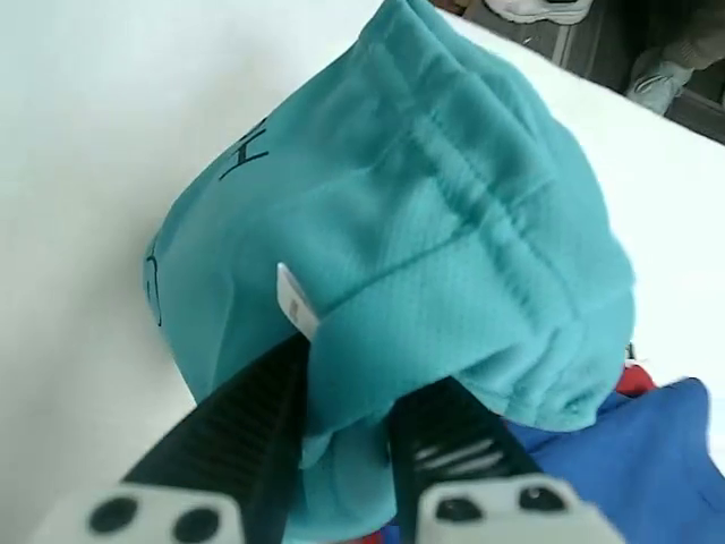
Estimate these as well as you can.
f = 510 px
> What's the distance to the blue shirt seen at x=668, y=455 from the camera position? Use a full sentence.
From the lens, the blue shirt seen at x=668, y=455 is about 26.7 cm away.
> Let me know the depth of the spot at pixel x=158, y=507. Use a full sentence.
The spot at pixel x=158, y=507 lies at roughly 7.3 cm from the camera.
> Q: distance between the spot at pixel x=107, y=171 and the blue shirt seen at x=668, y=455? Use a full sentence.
The segment joining the spot at pixel x=107, y=171 and the blue shirt seen at x=668, y=455 has a length of 32.9 cm.
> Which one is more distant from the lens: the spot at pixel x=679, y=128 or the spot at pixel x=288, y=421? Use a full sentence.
For the spot at pixel x=679, y=128 versus the spot at pixel x=288, y=421, the deeper object is the spot at pixel x=679, y=128.
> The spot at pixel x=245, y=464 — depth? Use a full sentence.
The spot at pixel x=245, y=464 is at a depth of 8.6 cm.
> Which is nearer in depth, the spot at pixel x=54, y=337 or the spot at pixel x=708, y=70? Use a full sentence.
Of the spot at pixel x=54, y=337 and the spot at pixel x=708, y=70, the camera is closer to the spot at pixel x=54, y=337.
